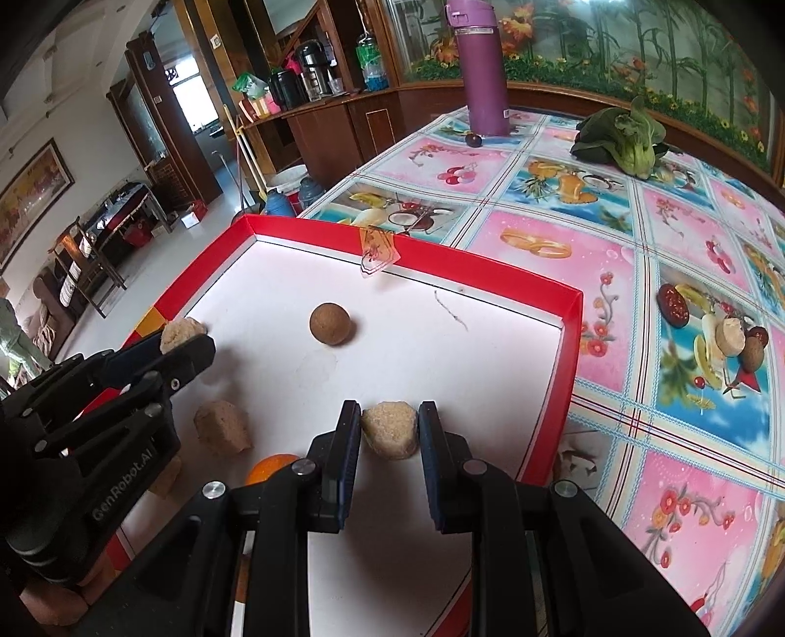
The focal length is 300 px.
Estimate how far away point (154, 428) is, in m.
0.072
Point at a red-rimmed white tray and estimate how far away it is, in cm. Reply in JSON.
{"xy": [491, 267], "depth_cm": 14.7}
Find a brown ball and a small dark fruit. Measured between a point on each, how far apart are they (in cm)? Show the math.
Brown ball: pixel (330, 324), depth ≈ 14.8 cm
Small dark fruit: pixel (474, 141), depth ≈ 31.5 cm
Gap across the image ≈ 27.2 cm
Depth gap = 31.5 - 14.8 = 16.7 cm
Straight-line distance = sqrt(gap across the image^2 + depth gap^2) = sqrt(27.2^2 + 16.7^2) = 31.9 cm
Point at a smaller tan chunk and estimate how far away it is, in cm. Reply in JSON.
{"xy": [390, 429], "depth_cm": 11.3}
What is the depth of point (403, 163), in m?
0.303
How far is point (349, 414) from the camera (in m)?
0.108
